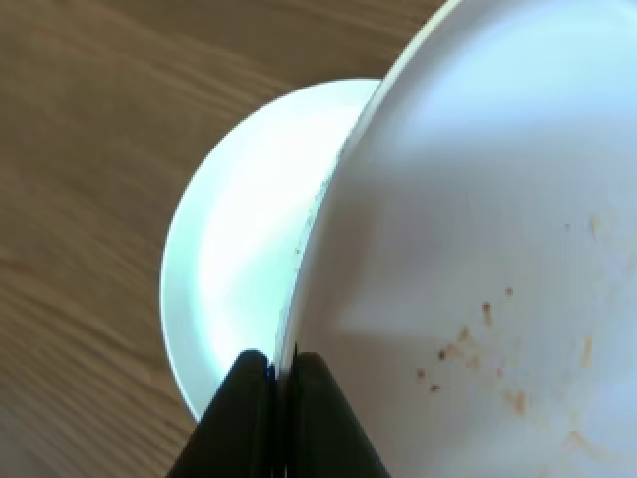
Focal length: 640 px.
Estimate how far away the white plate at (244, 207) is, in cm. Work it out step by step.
True span ~ 15.4 cm
Edge pixels: (182, 394), (298, 90)
Span in the image = sqrt((298 - 182)**2 + (394 - 90)**2) = 325 px
Depth = focal length * true span / span in the image = 640 * 15.4 / 325 = 30.3 cm
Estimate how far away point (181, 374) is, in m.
0.30
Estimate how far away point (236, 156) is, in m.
0.32
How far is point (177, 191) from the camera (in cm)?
34.7
